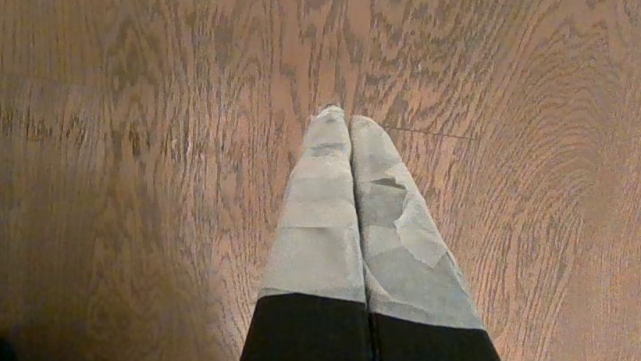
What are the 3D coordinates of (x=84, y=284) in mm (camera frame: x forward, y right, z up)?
(559, -266, -118)

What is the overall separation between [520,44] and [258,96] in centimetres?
27.9

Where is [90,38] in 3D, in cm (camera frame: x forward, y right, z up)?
(49.6, -23.6, 14.5)

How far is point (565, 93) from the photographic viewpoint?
0.544 metres

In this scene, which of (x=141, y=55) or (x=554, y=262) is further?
(x=554, y=262)

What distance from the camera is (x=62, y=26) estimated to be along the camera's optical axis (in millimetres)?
492

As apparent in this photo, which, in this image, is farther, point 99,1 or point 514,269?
point 514,269

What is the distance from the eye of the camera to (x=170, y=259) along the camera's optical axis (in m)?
0.557

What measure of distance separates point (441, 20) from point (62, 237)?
47.0cm

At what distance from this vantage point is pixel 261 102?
0.522m

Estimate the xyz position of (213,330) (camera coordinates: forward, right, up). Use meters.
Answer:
(0.581, -0.124, -0.172)

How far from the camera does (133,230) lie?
1.793ft

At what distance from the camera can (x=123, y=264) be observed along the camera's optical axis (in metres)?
0.556

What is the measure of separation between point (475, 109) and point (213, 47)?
284mm

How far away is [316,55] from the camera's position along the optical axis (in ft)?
1.687

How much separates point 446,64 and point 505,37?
6.6 centimetres

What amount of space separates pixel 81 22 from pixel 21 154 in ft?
0.513

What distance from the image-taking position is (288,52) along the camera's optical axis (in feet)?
1.678

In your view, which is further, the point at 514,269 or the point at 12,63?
the point at 514,269

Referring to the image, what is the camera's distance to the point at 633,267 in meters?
0.602

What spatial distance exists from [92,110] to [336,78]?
0.259m
